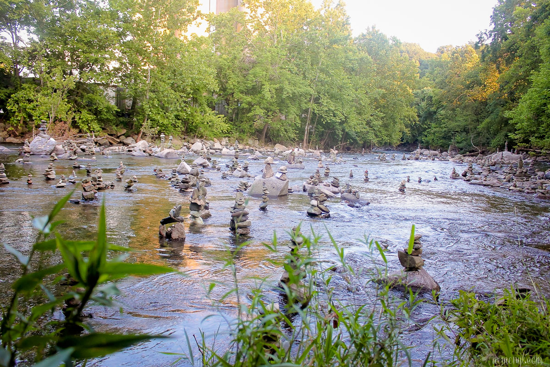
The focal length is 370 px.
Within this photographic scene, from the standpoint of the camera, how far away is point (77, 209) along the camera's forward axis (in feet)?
19.0

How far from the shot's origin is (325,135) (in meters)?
31.5

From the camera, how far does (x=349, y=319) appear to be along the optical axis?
1874 mm

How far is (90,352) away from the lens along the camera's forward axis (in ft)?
2.39

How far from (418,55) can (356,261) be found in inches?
2353

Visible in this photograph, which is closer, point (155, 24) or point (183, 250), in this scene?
point (183, 250)

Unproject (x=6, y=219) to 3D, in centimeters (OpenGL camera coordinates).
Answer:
(-360, -48, -501)

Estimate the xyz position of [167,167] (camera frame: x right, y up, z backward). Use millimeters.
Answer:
(-3571, 523, -12383)

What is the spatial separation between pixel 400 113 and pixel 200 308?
33429mm

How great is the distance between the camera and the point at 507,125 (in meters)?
24.3

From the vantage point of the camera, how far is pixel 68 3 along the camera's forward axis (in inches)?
741

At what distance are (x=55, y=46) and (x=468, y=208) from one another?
19092 mm

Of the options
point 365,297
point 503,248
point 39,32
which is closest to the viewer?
point 365,297

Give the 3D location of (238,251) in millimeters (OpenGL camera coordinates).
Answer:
(-420, -775, -4262)

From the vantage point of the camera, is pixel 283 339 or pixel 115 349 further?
pixel 283 339

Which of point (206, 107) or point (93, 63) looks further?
point (206, 107)

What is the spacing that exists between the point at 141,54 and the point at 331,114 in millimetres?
13884

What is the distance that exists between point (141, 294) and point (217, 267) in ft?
2.74

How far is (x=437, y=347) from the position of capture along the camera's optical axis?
8.04ft

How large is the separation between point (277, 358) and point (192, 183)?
678cm

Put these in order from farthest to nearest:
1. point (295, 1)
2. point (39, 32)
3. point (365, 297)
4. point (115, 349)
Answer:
point (295, 1) > point (39, 32) > point (365, 297) > point (115, 349)

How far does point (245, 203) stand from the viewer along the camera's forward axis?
4602mm

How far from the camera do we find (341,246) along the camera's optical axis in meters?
4.67
